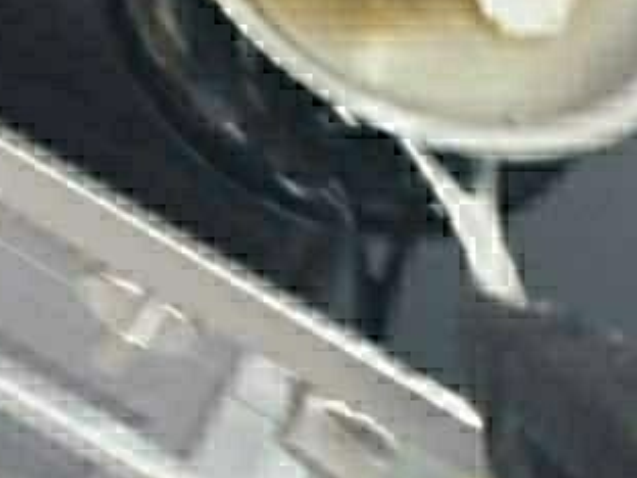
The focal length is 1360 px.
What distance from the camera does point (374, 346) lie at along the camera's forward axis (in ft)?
1.361

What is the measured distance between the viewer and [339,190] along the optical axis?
429mm

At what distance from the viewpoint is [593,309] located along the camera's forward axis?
16.98 inches

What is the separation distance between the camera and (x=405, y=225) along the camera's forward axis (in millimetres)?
420

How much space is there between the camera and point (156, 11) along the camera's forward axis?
1.337ft

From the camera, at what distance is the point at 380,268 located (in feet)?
1.368

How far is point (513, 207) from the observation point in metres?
0.434

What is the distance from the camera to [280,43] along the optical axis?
0.400 m

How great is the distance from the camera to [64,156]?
0.405 m
